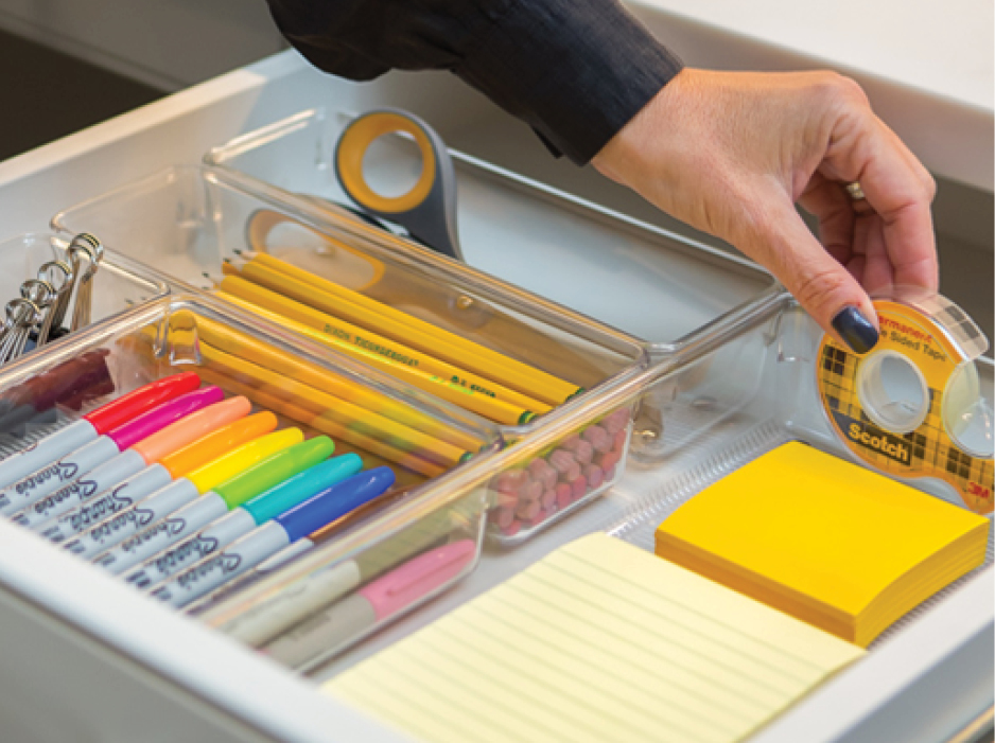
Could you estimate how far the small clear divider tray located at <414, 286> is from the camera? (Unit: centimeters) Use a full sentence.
The camera's distance to the small clear divider tray located at <414, 286> comes out to 85.6 cm.
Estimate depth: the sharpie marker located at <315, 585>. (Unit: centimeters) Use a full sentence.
From where the picture was taken, the sharpie marker located at <315, 585> is about 67.8 cm away.
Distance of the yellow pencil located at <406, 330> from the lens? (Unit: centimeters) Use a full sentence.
The yellow pencil located at <406, 330> appears at a camera distance of 81.6 cm.
